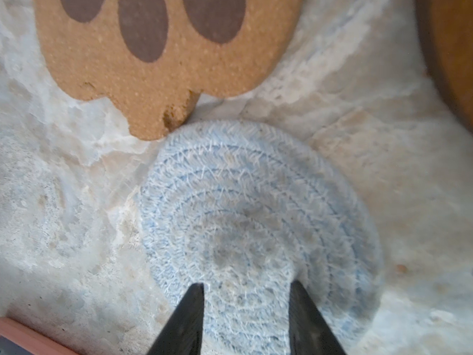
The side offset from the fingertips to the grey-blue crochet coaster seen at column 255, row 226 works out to 0.7 cm right.
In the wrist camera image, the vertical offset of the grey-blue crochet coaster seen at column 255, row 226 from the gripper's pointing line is 2.6 cm up.
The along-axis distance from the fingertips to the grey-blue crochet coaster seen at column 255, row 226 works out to 0.9 cm.
